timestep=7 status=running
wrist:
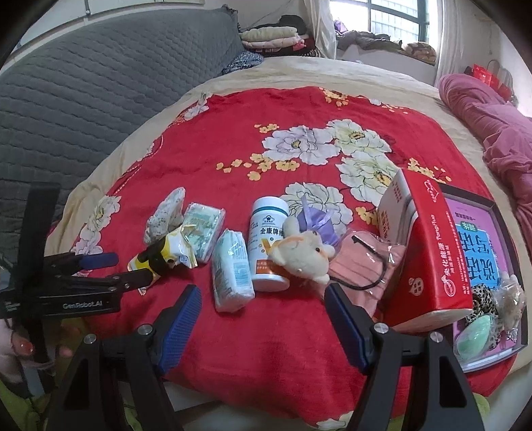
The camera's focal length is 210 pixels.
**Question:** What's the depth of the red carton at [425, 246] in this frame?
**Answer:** 14.8 cm

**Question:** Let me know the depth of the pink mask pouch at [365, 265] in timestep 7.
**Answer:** 19.2 cm

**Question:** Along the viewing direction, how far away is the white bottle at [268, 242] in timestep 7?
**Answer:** 21.9 cm

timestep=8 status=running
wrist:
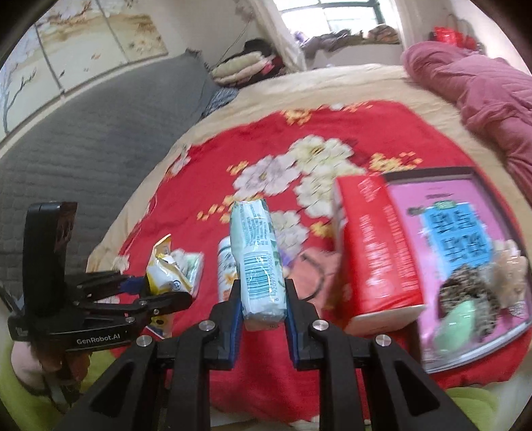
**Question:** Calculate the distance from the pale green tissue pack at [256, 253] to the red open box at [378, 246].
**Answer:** 12.6 cm

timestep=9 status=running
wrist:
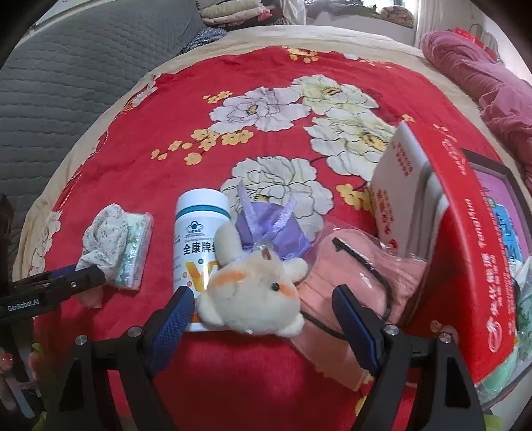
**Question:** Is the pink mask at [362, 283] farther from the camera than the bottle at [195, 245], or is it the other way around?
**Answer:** the bottle

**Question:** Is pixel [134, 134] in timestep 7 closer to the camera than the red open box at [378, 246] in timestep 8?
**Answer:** no

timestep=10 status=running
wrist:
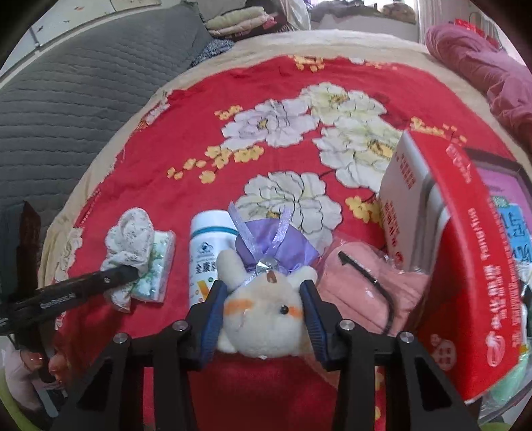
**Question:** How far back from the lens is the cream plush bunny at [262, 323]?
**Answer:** 9.0 cm

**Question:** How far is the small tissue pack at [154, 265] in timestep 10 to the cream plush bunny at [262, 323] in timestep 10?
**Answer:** 14.5 cm

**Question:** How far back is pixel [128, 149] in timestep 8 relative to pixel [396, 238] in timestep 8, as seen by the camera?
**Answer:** 58.8 cm

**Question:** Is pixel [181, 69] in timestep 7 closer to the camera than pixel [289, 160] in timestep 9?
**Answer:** no

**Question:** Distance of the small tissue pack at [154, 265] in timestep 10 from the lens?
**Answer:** 18.3 cm

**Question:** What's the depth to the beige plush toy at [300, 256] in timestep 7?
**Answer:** 18.9 cm

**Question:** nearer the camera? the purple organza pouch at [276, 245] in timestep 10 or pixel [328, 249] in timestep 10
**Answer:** the purple organza pouch at [276, 245] in timestep 10

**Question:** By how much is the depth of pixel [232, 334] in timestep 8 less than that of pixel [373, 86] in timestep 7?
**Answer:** 69.1 cm

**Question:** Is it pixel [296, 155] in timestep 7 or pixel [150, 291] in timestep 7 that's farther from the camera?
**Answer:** pixel [296, 155] in timestep 7

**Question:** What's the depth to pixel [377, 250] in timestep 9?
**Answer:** 11.8 cm

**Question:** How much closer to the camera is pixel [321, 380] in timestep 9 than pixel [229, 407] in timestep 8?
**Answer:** 6.9 cm

